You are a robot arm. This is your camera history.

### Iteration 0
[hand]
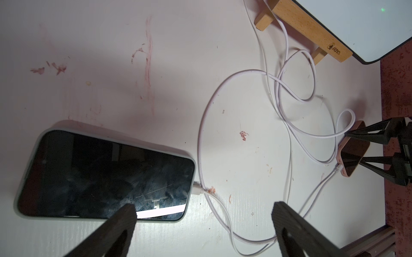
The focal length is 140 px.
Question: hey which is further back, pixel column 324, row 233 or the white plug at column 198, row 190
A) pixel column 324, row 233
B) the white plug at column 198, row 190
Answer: A)

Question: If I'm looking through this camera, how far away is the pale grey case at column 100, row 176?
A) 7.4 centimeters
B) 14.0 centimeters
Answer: B)

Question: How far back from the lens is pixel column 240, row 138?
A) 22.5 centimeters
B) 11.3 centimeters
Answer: A)

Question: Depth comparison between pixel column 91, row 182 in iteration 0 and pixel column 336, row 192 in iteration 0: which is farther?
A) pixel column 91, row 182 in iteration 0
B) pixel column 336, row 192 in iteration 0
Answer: B)

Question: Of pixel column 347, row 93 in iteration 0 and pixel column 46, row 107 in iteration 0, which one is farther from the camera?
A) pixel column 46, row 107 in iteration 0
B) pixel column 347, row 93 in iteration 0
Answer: B)


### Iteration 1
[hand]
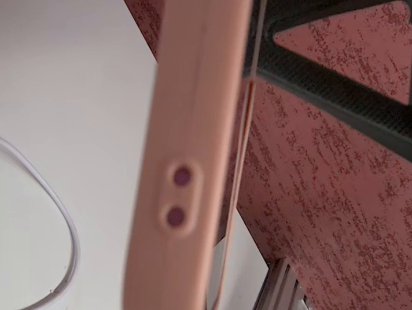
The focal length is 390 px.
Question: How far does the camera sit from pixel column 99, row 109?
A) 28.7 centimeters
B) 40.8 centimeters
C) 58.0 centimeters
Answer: B)

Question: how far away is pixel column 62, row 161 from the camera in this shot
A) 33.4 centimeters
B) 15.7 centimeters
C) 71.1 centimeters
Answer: A)

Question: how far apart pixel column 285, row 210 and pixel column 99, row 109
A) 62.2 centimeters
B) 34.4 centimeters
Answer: B)


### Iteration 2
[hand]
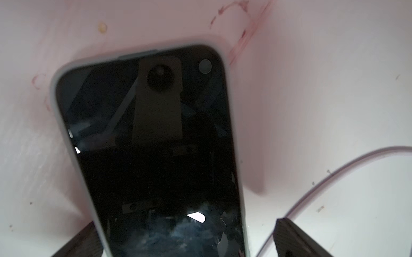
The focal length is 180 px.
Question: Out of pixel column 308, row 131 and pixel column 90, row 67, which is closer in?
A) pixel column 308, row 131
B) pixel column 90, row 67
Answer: B)


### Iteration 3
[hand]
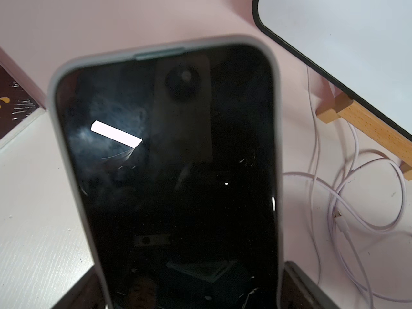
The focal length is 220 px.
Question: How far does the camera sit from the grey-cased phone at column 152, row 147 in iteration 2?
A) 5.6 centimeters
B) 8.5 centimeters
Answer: B)

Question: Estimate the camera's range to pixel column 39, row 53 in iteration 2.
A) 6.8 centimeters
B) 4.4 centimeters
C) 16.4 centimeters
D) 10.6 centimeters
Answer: A)

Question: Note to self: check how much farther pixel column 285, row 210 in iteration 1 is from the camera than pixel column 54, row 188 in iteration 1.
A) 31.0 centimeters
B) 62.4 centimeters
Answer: A)

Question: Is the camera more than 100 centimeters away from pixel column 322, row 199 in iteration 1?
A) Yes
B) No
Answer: B)

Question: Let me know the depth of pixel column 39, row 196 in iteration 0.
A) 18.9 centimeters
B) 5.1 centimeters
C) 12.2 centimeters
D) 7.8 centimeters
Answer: C)

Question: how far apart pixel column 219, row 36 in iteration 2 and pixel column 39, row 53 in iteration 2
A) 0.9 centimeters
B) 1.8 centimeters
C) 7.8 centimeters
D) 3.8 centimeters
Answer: C)

